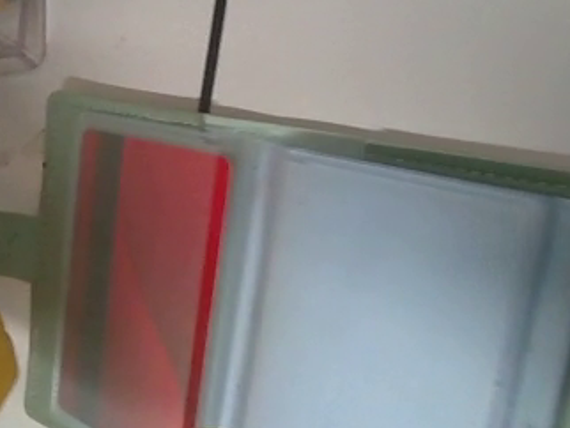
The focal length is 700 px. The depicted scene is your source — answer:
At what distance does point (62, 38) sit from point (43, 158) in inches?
1.48

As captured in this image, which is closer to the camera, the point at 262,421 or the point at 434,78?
the point at 434,78

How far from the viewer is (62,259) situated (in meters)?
0.204

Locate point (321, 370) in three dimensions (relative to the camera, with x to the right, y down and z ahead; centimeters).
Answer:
(0.8, 3.5, 15.7)

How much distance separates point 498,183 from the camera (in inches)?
5.45

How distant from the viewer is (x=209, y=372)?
6.83 inches

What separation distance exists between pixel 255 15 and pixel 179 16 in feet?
0.078

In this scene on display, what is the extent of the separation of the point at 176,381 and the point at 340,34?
9.5 centimetres

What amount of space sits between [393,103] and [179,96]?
5.9 centimetres

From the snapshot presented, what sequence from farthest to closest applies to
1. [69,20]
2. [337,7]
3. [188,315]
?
[69,20] → [188,315] → [337,7]

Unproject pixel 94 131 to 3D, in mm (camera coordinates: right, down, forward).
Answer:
(-55, -24, 196)

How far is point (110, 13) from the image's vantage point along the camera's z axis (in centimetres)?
19.2

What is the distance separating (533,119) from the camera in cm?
13.5

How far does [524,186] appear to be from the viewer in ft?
0.447

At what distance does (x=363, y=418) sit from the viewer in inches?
6.00

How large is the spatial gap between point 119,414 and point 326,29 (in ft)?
0.387

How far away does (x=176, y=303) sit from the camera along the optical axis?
17.9cm

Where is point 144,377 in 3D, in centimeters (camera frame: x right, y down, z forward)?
(-3.8, 4.4, 18.6)

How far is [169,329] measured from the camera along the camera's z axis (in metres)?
0.180

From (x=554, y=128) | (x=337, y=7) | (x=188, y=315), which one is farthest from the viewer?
(x=188, y=315)

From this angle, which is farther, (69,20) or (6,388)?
(69,20)

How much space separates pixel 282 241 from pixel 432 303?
3.7 centimetres

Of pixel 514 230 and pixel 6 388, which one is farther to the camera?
pixel 6 388
